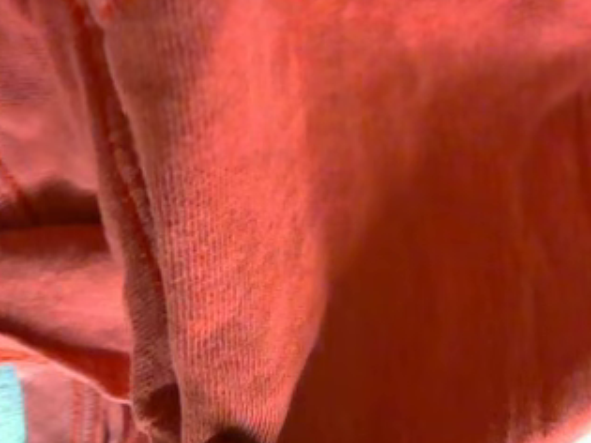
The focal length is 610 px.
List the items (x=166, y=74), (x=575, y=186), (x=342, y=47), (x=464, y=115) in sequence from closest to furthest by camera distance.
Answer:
(x=166, y=74) → (x=342, y=47) → (x=464, y=115) → (x=575, y=186)

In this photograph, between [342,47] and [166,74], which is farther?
[342,47]

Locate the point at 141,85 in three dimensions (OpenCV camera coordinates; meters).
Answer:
(-0.025, -0.022, 0.097)

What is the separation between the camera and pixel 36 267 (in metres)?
0.130

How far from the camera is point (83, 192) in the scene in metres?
0.133

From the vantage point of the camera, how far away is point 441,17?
0.434 ft

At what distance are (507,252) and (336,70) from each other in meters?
0.072

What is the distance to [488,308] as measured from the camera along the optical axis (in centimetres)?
16.3

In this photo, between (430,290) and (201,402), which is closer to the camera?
(201,402)

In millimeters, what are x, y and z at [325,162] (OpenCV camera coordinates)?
(6, -13, 135)

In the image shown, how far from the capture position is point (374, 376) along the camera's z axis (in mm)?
148

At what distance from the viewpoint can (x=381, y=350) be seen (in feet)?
0.491

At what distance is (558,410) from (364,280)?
67mm

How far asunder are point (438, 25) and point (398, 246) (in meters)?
0.051

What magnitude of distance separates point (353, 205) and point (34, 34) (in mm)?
76

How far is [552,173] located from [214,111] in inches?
4.16

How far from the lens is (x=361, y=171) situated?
0.142 metres

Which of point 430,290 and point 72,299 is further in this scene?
point 430,290

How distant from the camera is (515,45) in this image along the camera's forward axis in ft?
0.470

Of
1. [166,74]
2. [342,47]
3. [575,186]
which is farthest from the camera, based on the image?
[575,186]

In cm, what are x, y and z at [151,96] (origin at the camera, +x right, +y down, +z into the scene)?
(-2.3, -2.0, 9.7)

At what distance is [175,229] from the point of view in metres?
0.099
